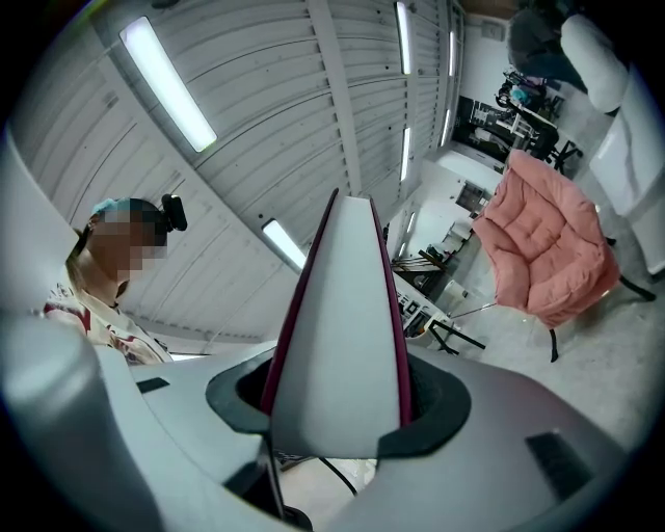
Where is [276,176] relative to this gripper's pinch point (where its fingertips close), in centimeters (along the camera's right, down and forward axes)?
(-77.4, -121.4, 174.8)

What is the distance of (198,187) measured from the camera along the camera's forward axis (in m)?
1.278

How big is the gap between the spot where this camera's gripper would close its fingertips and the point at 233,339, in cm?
365.2

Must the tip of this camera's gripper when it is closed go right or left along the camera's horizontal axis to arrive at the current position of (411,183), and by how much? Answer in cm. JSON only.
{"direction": "right", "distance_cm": 244.3}

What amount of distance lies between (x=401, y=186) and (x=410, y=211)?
1.477 meters

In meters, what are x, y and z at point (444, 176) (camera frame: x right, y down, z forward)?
(3.349, -2.701, 3.903)

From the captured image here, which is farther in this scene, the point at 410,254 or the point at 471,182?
the point at 410,254

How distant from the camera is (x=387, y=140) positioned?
8.980 feet

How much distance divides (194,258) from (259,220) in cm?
99.2

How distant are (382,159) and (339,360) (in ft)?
12.827

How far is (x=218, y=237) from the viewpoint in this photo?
5.583ft

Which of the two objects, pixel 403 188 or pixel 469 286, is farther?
pixel 403 188

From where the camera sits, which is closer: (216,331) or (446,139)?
(216,331)

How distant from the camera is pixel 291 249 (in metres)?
2.321

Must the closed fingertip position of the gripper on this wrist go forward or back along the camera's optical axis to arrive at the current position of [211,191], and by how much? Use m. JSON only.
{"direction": "forward", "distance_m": 1.306}

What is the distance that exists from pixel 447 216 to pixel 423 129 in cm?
289.2

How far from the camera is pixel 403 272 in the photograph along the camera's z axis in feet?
18.944

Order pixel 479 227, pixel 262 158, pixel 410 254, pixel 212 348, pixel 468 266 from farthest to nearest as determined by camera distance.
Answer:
pixel 410 254 > pixel 468 266 > pixel 212 348 > pixel 262 158 > pixel 479 227

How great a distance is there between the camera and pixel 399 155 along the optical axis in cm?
328.7

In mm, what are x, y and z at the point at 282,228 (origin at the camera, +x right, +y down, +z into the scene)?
(-702, -464, 1966)

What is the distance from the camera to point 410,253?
19.652ft

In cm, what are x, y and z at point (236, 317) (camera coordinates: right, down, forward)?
(-186.7, 101.6, 257.4)

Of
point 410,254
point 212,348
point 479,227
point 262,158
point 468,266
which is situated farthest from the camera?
point 410,254

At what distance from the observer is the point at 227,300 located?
225.4cm

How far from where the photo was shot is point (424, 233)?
18.029 ft

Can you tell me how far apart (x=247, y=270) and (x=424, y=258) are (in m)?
5.886

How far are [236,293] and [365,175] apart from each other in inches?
130.64
